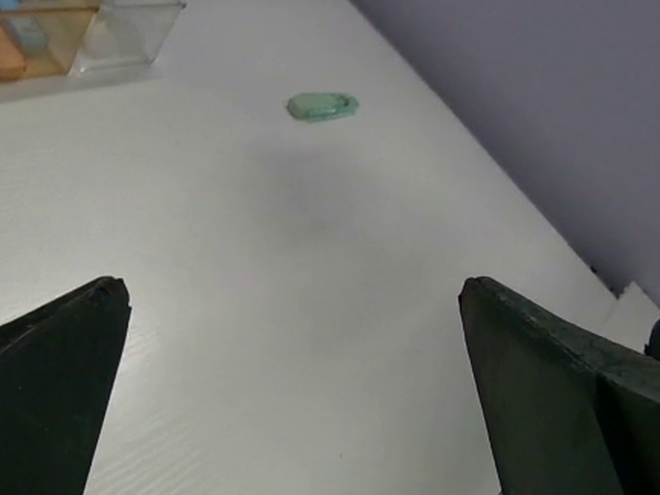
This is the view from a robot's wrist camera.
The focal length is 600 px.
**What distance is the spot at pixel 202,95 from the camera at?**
Looks like 51.0 centimeters.

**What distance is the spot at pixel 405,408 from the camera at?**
Looks like 42.6 centimeters.

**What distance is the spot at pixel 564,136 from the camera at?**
Looks like 76.3 centimeters.

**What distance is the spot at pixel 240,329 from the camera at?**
Looks like 38.8 centimeters.

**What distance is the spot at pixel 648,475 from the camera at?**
Looks like 6.8 centimeters.

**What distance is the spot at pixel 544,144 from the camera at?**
Looks like 78.0 centimeters.

